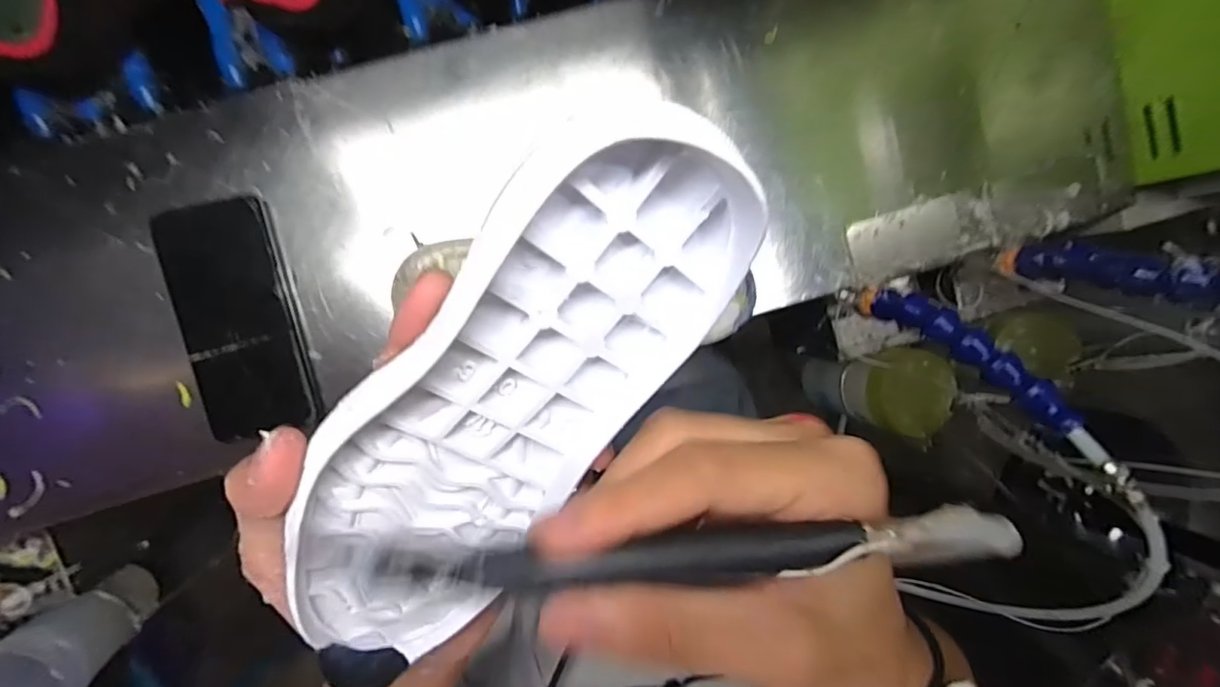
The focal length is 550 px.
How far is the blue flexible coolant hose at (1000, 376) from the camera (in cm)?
34.6
